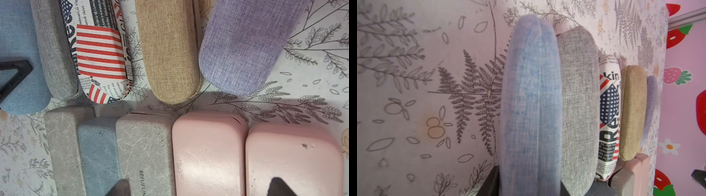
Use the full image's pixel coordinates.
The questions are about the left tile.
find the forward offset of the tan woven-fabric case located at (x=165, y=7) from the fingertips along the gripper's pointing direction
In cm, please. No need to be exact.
12 centimetres

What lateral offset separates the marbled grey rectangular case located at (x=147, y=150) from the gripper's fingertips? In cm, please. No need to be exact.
5 centimetres to the left

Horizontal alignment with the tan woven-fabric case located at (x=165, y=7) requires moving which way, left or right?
Left

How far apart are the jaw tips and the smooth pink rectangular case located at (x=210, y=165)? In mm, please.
95 millimetres

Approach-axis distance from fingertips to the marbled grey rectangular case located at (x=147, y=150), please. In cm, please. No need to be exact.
9 centimetres

